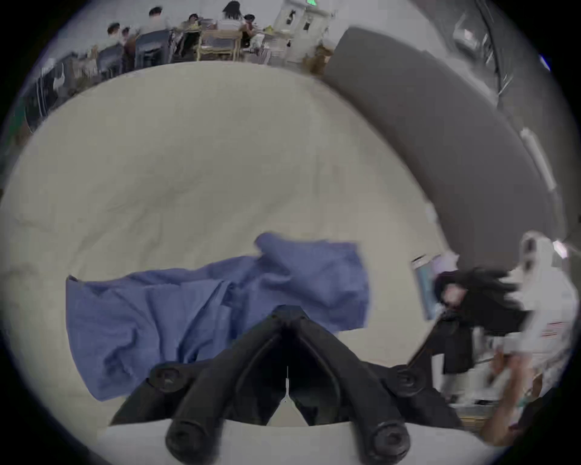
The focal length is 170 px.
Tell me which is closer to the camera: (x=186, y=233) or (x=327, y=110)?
(x=186, y=233)

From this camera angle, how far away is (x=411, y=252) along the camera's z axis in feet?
1.253

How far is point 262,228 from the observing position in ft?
0.795

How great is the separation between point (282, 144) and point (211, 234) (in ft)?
0.850

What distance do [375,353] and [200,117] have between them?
590 millimetres

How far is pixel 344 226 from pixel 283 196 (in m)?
0.127

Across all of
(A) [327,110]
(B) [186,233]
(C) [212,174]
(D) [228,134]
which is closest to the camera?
(B) [186,233]

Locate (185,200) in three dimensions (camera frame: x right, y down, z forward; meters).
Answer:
(-0.149, -0.046, 0.213)

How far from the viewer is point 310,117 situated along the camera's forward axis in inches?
18.66

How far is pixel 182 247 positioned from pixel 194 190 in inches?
3.52

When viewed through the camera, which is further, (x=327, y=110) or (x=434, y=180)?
(x=327, y=110)

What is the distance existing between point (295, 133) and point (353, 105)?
63.2 centimetres

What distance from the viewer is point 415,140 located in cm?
51.4

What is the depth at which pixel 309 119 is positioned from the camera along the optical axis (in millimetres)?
465

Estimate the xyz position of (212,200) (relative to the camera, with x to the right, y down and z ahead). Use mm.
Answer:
(-113, -48, 230)

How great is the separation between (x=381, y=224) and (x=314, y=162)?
0.689ft

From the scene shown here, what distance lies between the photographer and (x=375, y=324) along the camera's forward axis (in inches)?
9.83

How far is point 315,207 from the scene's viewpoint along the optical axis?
30.2cm

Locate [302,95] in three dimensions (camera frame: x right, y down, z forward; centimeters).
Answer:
(5.0, -58.7, 57.8)

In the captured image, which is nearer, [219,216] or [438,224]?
[219,216]

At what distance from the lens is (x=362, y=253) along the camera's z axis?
301 millimetres

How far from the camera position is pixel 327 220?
30.0 cm

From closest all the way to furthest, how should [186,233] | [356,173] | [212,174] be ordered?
[186,233], [212,174], [356,173]
